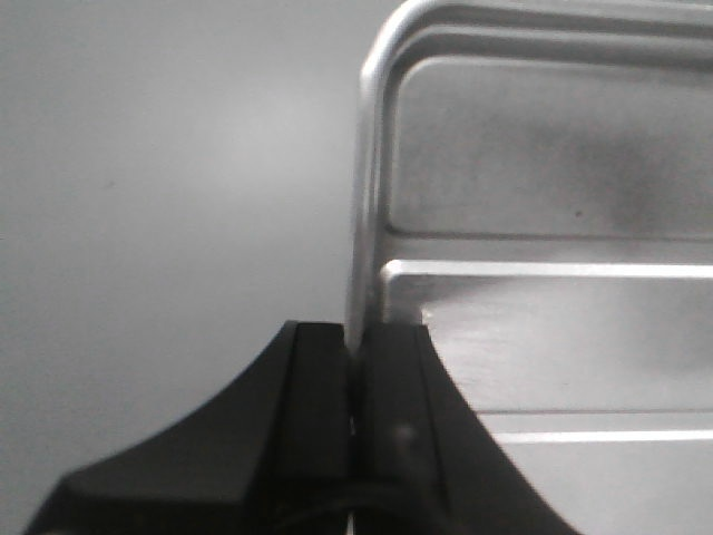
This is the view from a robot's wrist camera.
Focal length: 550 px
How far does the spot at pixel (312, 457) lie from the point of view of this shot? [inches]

3.1 in.

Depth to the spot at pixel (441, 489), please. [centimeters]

6.8 cm.

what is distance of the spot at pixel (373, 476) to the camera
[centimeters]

7.5 cm.

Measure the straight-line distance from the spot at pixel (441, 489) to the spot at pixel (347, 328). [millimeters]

50 mm.

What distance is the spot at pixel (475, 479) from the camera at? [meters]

0.069 m.

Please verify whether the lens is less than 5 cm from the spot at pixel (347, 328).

No.

